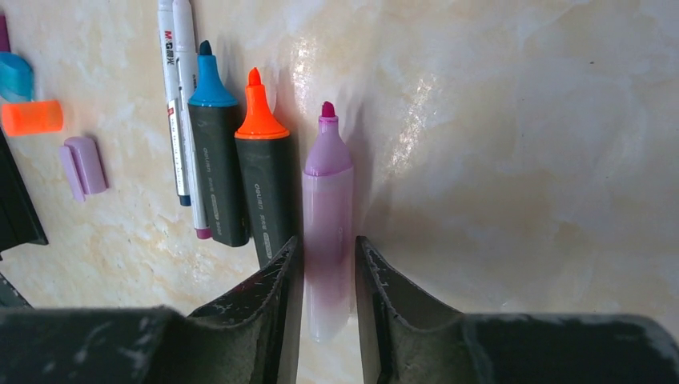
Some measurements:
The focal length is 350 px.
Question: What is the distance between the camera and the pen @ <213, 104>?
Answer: About 15.3 centimetres

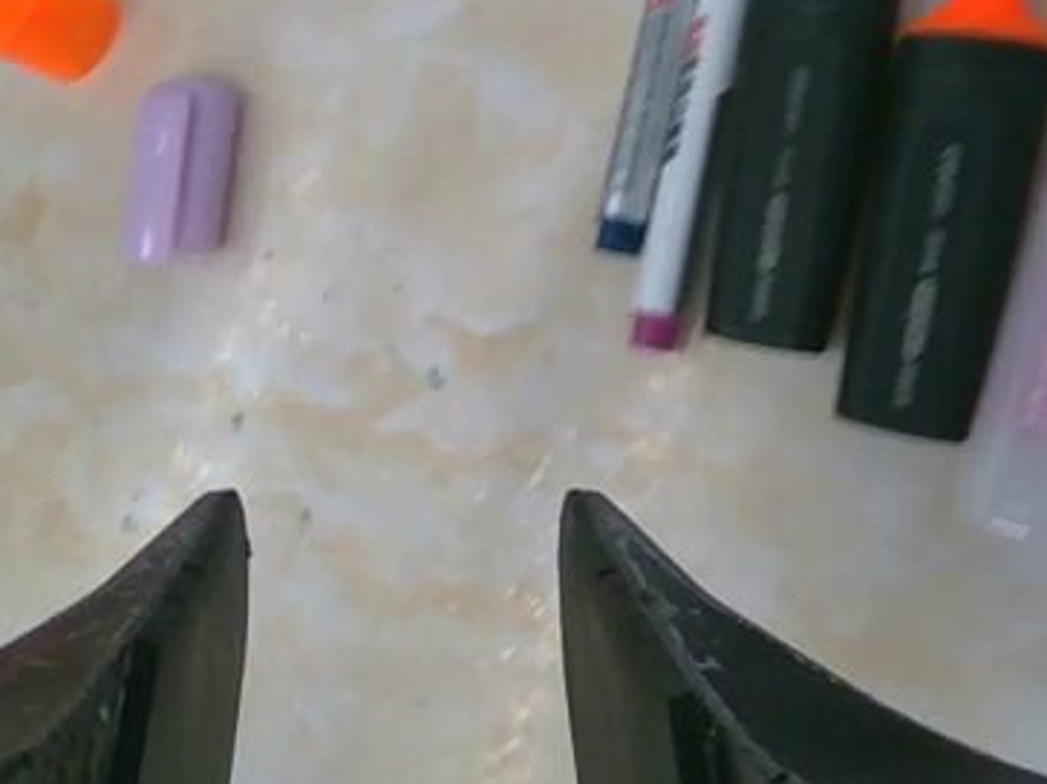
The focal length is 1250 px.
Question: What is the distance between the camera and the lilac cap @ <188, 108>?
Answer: About 29.3 centimetres

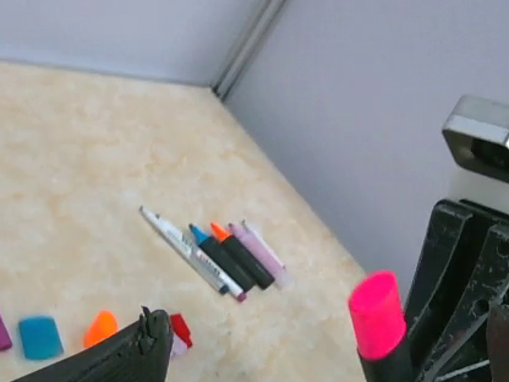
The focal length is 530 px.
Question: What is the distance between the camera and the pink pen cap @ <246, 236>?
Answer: About 63.8 centimetres

